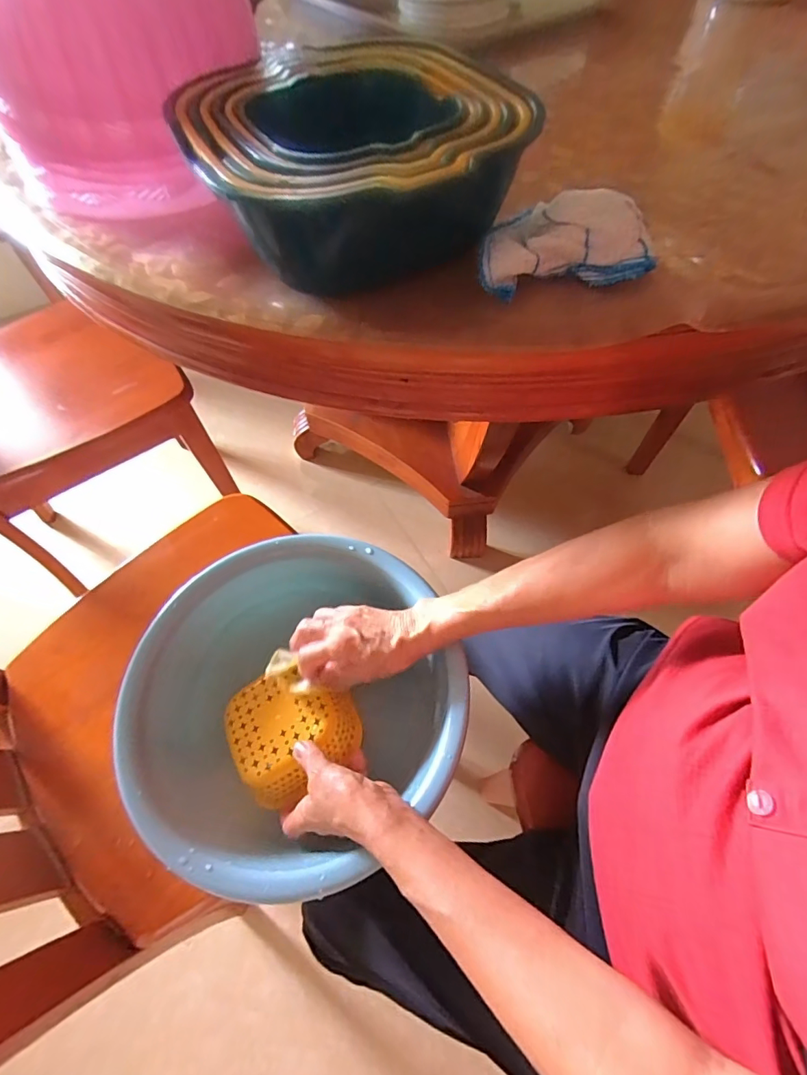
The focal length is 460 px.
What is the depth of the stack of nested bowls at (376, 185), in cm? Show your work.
Endpoints: (164, 119), (544, 119)
Actual size ≈ 29.0 cm
Apparent size = 544 - 164 = 380 px
Distance = focal length · actual size / apparent size = 460 · 29.0 / 380 = 35.1 cm
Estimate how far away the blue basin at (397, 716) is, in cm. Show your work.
Endpoints: (291, 534), (291, 903)
Actual size ≈ 36.4 cm
Apparent size = 903 - 534 = 369 px
Distance = focal length · actual size / apparent size = 460 · 36.4 / 369 = 45.4 cm
